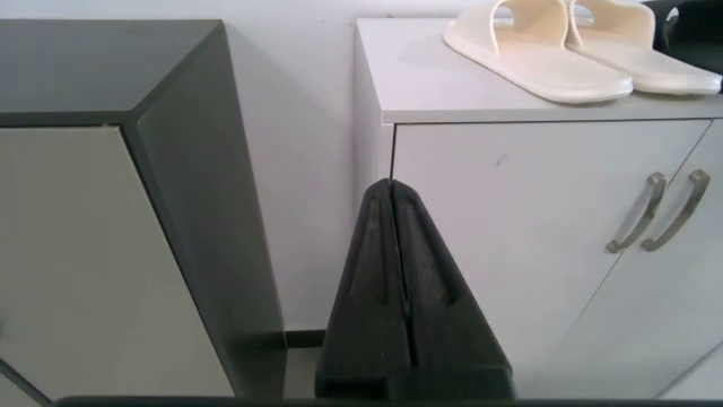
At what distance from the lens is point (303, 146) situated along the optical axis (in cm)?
61.0

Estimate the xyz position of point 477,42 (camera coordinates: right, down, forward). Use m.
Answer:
(0.117, -0.168, 0.370)

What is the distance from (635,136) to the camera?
0.990ft

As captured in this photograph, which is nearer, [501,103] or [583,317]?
[501,103]

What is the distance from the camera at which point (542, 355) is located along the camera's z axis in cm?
51.0

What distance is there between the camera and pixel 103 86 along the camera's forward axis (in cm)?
30.9

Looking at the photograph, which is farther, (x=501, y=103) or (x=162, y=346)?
(x=162, y=346)

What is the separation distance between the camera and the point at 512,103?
29.5cm

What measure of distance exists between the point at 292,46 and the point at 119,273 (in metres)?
0.36

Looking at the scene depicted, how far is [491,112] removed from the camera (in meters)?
0.29

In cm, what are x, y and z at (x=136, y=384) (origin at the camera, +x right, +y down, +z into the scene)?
(-29.6, 23.1, 47.9)

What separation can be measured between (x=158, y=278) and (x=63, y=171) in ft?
0.43

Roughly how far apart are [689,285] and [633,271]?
91 millimetres

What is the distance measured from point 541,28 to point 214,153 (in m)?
0.39

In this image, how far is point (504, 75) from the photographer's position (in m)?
0.33

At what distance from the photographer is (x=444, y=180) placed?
31.3 centimetres
